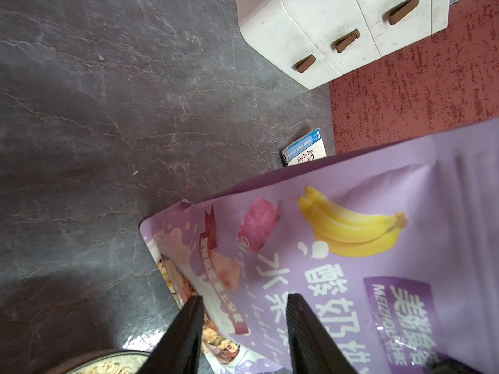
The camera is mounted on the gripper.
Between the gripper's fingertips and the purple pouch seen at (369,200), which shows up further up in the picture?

the purple pouch seen at (369,200)

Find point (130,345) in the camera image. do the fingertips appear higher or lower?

higher

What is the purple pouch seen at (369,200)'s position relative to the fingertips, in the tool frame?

right 50 mm / up 45 mm / forward 11 mm

